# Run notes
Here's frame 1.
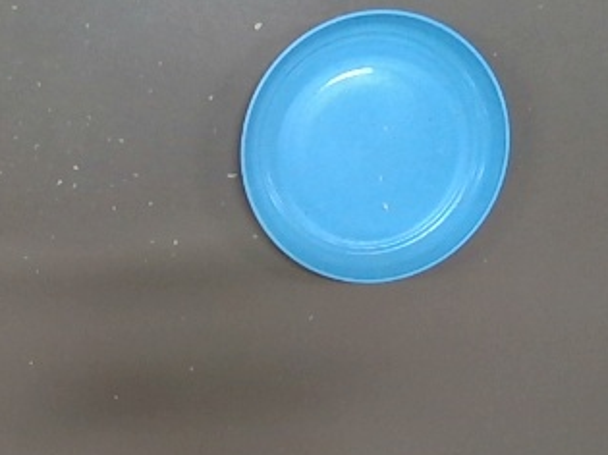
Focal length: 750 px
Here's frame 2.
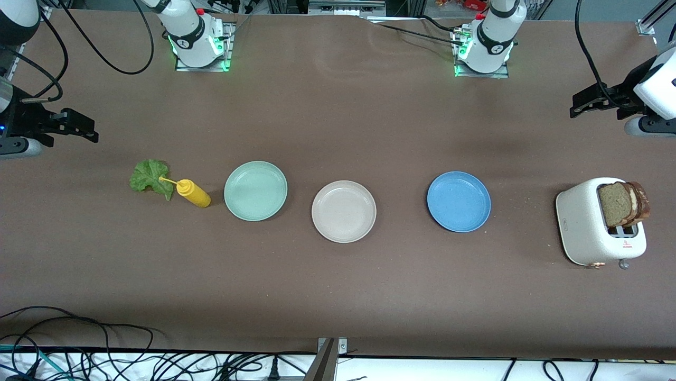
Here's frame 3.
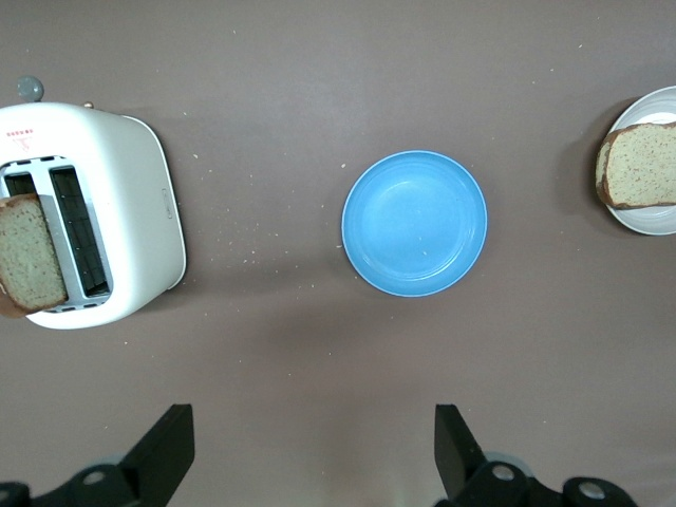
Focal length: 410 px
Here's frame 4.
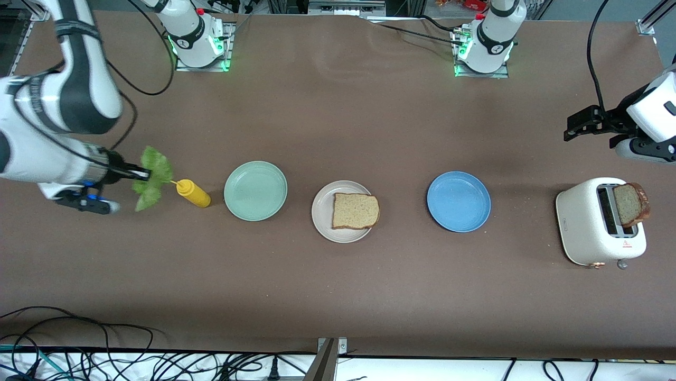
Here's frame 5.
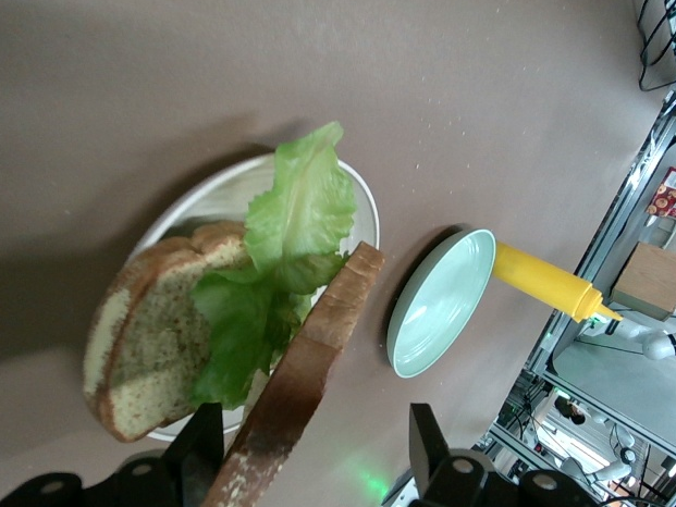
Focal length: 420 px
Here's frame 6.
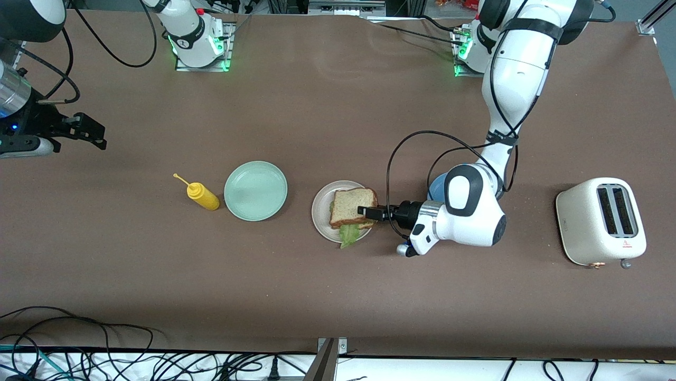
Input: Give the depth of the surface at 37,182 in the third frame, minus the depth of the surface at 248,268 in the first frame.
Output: -0.211m.
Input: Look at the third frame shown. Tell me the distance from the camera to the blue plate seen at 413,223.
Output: 0.570m.
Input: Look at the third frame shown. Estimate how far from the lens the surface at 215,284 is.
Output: 0.579m.
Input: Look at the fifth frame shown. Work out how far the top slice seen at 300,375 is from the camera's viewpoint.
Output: 0.147m.
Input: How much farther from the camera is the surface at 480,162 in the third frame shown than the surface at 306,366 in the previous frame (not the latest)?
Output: 0.414m.
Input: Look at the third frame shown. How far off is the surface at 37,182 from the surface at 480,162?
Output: 0.517m.
